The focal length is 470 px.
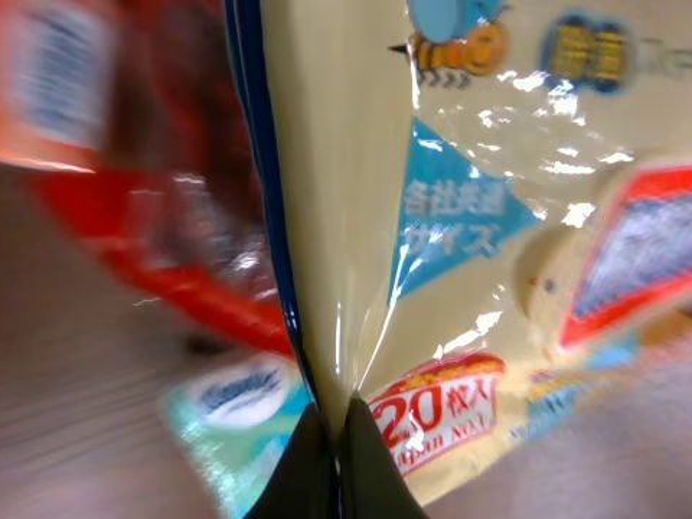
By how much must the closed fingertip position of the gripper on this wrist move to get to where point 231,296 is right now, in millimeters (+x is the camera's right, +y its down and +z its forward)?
(-41, -20, 78)

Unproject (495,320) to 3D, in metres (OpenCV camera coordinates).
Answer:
(0.061, 0.025, 0.191)

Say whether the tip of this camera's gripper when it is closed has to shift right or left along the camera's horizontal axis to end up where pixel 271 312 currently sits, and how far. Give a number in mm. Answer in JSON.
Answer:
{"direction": "left", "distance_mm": 26}

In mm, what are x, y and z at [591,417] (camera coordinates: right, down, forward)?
(113, 73, 214)

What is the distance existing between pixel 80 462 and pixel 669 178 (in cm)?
26.2

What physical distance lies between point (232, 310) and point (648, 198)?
0.543 ft

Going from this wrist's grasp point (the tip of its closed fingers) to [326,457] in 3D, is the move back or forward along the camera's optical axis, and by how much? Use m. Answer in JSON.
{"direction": "back", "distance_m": 0.024}

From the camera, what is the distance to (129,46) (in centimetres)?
14.2

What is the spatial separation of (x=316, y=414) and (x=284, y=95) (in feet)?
0.326

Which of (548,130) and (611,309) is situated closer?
(548,130)

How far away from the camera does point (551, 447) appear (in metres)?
0.217

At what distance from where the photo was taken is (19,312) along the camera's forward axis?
0.169 m

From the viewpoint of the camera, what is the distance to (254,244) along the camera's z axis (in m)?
0.170

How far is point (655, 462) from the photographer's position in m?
0.228

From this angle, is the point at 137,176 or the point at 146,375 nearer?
the point at 137,176

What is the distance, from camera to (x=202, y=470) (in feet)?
0.654

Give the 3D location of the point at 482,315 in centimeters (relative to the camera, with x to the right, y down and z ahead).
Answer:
(5.5, 2.2, 18.9)

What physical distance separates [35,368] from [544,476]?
0.227m

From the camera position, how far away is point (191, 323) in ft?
0.581

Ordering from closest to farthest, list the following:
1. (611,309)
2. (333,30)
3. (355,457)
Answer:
(355,457), (333,30), (611,309)

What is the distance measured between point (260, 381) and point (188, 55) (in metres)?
0.109

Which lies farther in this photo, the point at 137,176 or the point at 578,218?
the point at 578,218

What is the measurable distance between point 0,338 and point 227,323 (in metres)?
0.084

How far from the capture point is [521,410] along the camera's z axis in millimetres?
207

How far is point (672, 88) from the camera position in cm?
16.8

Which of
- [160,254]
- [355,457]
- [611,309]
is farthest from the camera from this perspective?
[611,309]

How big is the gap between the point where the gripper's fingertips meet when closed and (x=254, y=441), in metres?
0.082
